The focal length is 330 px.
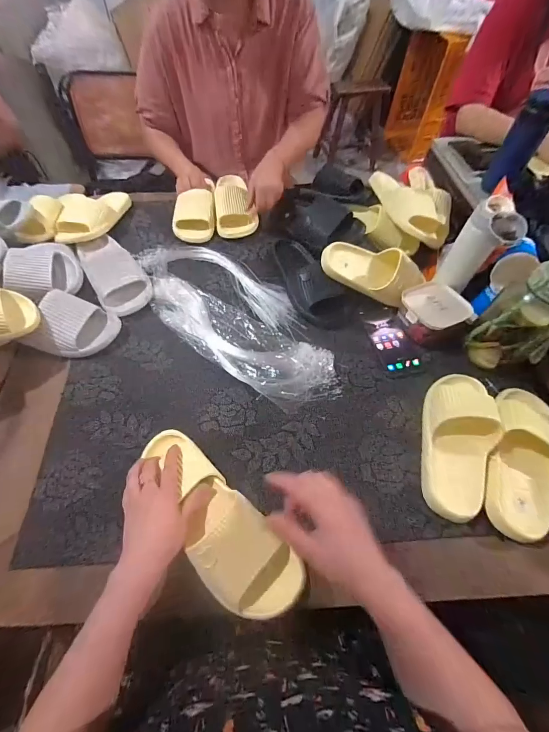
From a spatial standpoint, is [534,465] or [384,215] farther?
[384,215]

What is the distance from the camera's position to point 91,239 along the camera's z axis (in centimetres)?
75.3

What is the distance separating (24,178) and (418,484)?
147.0 centimetres

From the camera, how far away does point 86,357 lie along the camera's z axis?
23.85 inches

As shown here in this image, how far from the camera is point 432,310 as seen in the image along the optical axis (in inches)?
25.66

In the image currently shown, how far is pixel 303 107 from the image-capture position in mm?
851

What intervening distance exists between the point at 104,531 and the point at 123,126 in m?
2.40

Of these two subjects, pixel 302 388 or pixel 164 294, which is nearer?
pixel 302 388

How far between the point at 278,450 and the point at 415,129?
104.42 inches

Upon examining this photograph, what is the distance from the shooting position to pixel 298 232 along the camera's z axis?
79.4cm

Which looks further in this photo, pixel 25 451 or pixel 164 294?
pixel 164 294

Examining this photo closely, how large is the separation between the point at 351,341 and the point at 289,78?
2.293 feet

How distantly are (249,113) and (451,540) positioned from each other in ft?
3.49

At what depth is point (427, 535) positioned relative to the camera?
1.620 feet

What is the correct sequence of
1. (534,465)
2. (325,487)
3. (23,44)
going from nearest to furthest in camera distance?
(325,487)
(534,465)
(23,44)

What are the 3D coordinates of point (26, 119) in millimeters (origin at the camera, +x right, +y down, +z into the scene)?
(-1316, -1304, 1656)

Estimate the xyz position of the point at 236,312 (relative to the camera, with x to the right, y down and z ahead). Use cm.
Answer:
(-8.3, -11.4, 68.9)

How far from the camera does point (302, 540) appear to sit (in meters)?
0.35

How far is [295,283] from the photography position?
0.71 metres

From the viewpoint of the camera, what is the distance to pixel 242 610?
375 mm

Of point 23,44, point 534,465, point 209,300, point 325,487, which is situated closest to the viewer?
point 325,487

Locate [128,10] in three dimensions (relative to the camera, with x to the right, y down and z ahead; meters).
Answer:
(-0.780, -1.897, 1.700)

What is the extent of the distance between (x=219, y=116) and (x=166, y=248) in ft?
1.37
